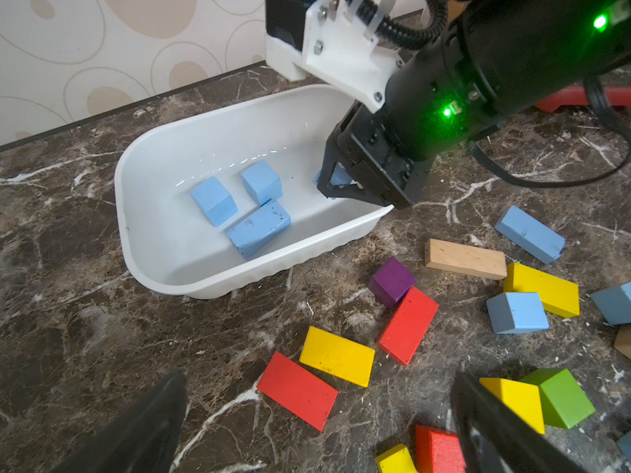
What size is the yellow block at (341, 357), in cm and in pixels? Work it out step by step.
Physical size ≈ 5.8 cm
Edges: (304, 344), (371, 369)
Size in pixels = √((371 − 304)² + (369 − 344)²) = 72 px
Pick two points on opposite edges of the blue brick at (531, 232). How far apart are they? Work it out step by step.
Physical size ≈ 3.2 cm
Edges: (522, 247), (539, 222)
Size in pixels = √((539 − 522)² + (247 − 222)²) = 30 px
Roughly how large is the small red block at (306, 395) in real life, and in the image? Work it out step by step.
Physical size ≈ 5.9 cm
Edges: (265, 369), (329, 411)
Size in pixels = √((329 − 265)² + (411 − 369)²) = 77 px
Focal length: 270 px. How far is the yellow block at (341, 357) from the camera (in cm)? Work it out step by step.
Distance from the camera = focal length × physical size / size in pixels = 270 × 5.8 / 72 = 21.8 cm
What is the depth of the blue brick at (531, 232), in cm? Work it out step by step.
Distance from the camera = focal length × physical size / size in pixels = 270 × 3.2 / 30 = 28.8 cm
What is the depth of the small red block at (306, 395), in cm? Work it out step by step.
Distance from the camera = focal length × physical size / size in pixels = 270 × 5.9 / 77 = 20.7 cm
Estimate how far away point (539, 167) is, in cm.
33.4
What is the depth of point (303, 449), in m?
0.207
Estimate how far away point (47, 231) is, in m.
0.277
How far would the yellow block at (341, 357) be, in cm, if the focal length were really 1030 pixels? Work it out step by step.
Distance from the camera = focal length × physical size / size in pixels = 1030 × 5.8 / 72 = 83.0 cm
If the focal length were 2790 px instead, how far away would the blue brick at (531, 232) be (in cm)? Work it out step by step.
Distance from the camera = focal length × physical size / size in pixels = 2790 × 3.2 / 30 = 297.6 cm
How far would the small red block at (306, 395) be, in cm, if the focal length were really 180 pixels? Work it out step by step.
Distance from the camera = focal length × physical size / size in pixels = 180 × 5.9 / 77 = 13.8 cm
